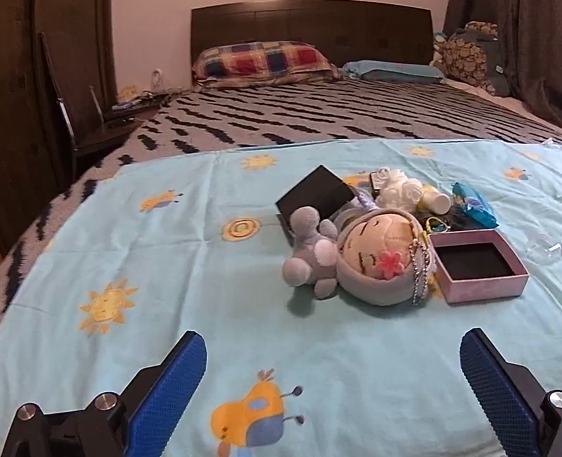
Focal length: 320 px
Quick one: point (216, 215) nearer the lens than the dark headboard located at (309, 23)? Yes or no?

yes

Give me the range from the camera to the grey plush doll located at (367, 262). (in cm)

Looks like 22.7 centimetres.

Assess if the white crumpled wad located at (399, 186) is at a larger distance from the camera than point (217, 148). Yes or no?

no

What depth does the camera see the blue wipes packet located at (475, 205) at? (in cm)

I'd estimate 31.2 centimetres.

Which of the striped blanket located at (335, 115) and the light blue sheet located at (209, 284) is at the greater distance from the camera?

I think the striped blanket.

